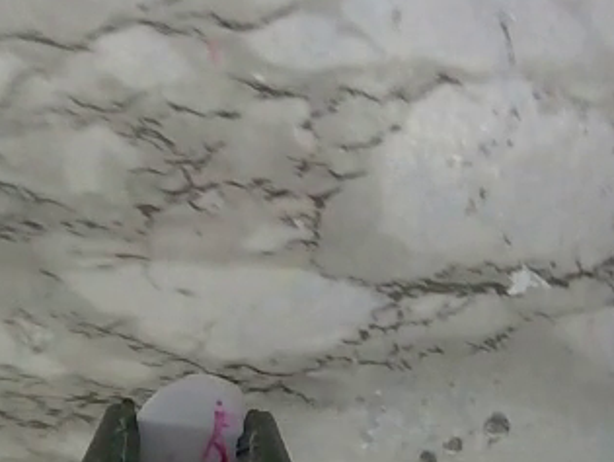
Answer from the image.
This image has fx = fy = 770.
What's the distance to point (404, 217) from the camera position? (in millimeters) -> 191 mm, roughly.
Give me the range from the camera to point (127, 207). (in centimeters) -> Point (127, 207) sits about 18.6 cm away.
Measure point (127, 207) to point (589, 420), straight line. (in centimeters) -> The distance is about 12.9 cm.
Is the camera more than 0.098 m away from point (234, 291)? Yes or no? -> Yes.
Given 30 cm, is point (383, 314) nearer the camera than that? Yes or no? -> Yes.
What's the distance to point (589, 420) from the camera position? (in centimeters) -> 19.9 cm or so.
